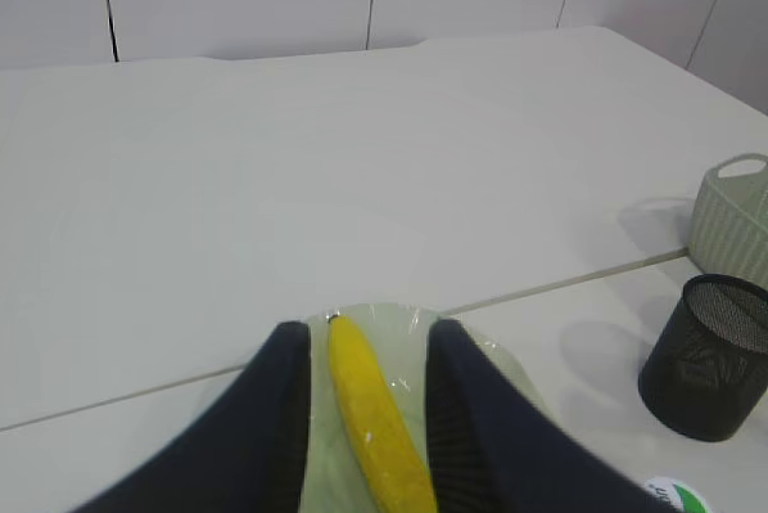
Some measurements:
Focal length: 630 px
After a 30 cm push forward along its pointing axis, is the end effector still shy of the banana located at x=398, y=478? Return a boolean. false
Find the gripper displacement, left-right and up-down in the camera view, that aligns it with the banana. I need it in centimetres. Positive means right and up. [2.2, -23.9]
